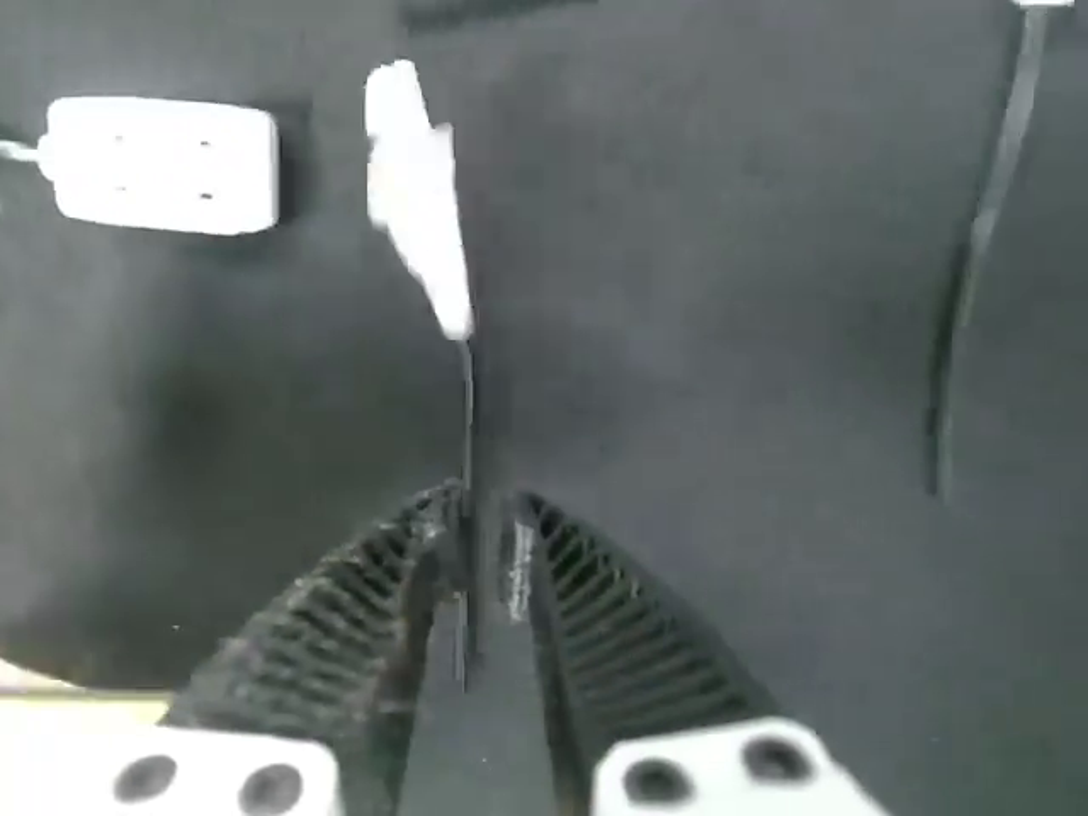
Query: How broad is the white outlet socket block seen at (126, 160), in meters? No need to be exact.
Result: 0.03 m.
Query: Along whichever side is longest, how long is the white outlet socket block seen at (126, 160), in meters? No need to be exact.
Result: 0.06 m.
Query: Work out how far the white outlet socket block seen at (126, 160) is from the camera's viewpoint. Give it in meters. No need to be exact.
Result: 0.19 m.
